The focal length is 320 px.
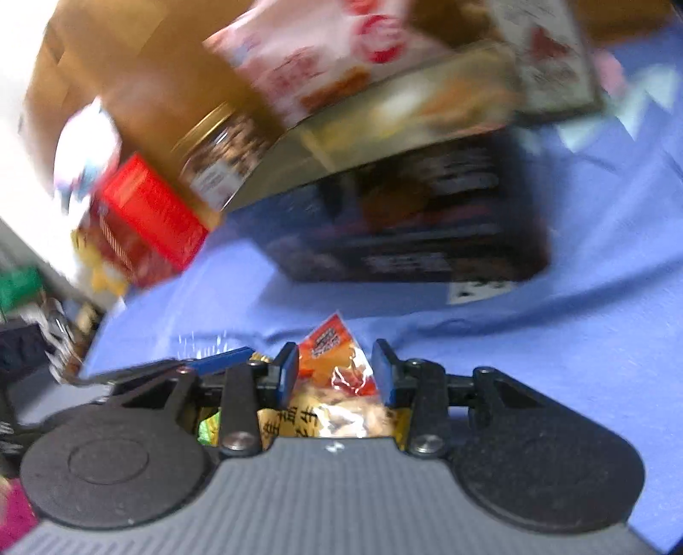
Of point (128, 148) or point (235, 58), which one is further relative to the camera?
point (128, 148)

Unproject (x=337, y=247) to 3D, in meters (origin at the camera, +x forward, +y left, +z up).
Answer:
(0.189, -0.002, 0.016)

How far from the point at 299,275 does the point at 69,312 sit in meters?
0.86

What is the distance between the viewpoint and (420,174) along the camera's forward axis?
0.12 metres

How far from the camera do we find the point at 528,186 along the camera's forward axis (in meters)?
0.10

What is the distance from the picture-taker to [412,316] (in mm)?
156

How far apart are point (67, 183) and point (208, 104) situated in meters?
0.25

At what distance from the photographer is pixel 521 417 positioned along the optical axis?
5.6 cm

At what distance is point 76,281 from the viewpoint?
0.69 meters

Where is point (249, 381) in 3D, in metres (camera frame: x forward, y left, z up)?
(0.085, 0.024, -0.030)

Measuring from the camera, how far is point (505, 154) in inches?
3.70

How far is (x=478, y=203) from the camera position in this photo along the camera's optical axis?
11.6 cm

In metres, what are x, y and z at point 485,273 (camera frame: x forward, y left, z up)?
(0.146, -0.076, 0.001)

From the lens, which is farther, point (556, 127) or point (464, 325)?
point (556, 127)

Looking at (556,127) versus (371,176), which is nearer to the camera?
(371,176)

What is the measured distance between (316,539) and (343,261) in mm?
170

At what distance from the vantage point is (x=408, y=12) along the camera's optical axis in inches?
7.19

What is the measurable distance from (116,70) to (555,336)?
58.4 centimetres

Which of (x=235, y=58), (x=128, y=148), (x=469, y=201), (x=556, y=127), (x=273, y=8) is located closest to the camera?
(x=469, y=201)

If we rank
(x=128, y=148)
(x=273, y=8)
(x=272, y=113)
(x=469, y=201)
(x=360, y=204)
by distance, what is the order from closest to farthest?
(x=469, y=201) < (x=360, y=204) < (x=273, y=8) < (x=272, y=113) < (x=128, y=148)

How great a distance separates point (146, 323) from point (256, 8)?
0.45 meters

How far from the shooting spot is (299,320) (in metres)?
0.21

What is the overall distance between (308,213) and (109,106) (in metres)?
0.49
